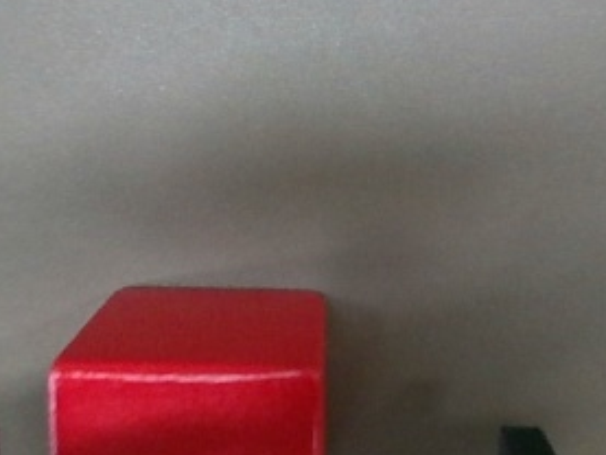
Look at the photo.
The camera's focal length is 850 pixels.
Q1. What's the camera's distance to the red block @ (191,451)?
A1. It's roughly 15.4 cm from the lens.

Q2. What's the z-distance of pixel (421,327) from the camera?
A2. I'd estimate 19.7 cm.

Q3. What's the depth to pixel (545,412)?
A3. Maybe 20.1 cm.

